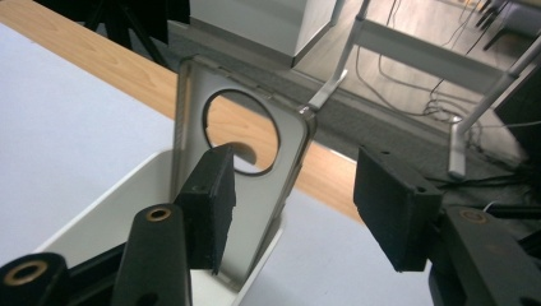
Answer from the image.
distance the surface at <336, 42> and the surface at <439, 32>
In cm, please. Tell me briefly.
Somewhere around 116.2 centimeters.
distance the surface at <160, 38> and the surface at <527, 231>
In cm, please. Tell me briefly.
Somewhere around 189.7 centimeters.
distance the surface at <525, 276> and the surface at <129, 189>
In cm, please. Tell me briefly.
Somewhere around 18.0 centimeters.
